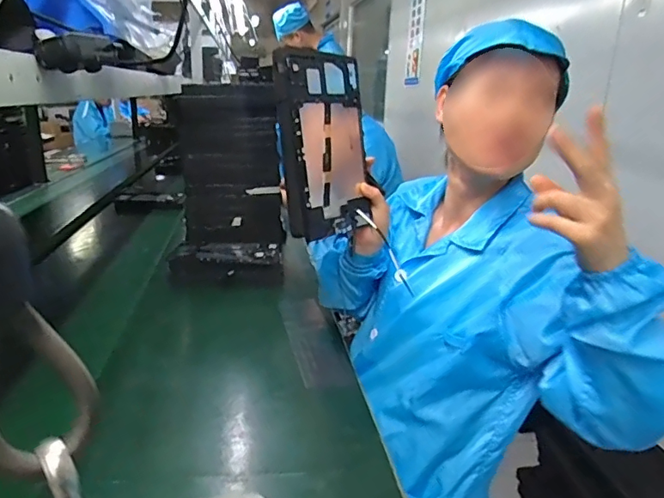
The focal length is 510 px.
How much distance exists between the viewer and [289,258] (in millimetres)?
1286

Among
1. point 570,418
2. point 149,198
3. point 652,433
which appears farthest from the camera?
point 149,198

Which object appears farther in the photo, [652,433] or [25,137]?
[25,137]

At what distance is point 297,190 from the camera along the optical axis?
661 mm

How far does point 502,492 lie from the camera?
1.623m

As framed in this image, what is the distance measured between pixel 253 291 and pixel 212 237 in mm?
260

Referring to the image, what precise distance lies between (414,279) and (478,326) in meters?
0.143

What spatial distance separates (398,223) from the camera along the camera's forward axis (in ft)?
2.991

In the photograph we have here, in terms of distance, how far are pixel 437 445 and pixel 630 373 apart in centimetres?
32.1

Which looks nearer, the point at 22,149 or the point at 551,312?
the point at 551,312

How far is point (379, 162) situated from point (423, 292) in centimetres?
98.3

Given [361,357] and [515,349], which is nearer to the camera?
[515,349]

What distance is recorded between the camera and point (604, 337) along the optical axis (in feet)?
1.719

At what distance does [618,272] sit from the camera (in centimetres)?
51.2

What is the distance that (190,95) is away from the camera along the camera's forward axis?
1229mm

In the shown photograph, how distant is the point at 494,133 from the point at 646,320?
30.2cm

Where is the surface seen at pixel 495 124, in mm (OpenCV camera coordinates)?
(219, -169, 700)

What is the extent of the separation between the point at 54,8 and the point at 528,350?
2.491ft

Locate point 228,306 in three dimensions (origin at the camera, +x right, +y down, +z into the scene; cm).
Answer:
(-22.7, 12.5, 108.7)

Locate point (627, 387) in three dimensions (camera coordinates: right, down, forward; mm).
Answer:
(304, 143, 545)

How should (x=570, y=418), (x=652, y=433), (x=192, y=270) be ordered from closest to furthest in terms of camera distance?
(x=652, y=433) < (x=570, y=418) < (x=192, y=270)

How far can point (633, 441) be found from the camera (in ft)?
1.879

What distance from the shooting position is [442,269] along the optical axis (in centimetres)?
78.9
